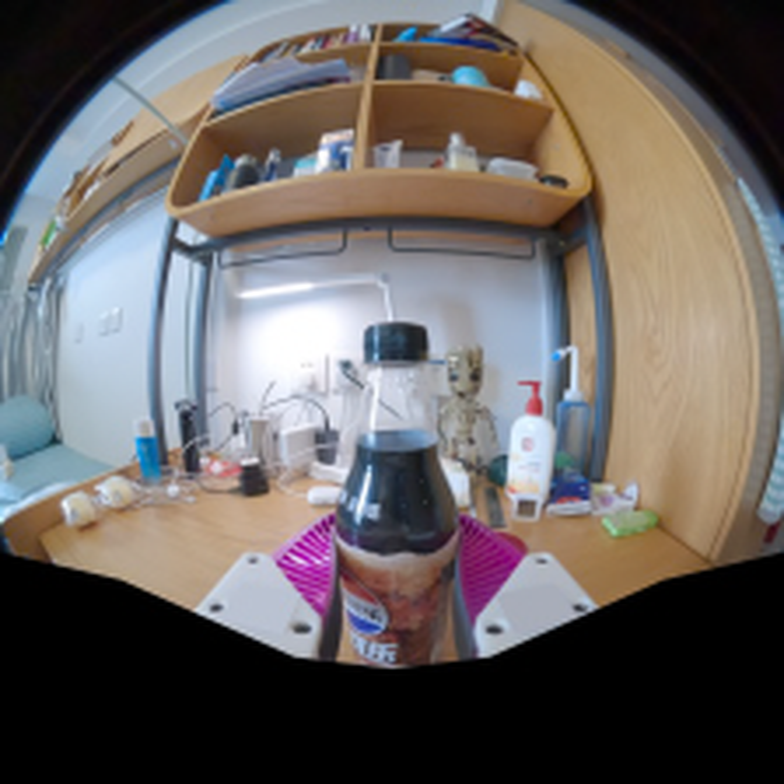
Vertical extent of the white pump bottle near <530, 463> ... 15.0 centimeters.
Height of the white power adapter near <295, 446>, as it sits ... 9.8 centimeters.
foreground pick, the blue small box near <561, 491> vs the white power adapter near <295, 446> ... The blue small box.
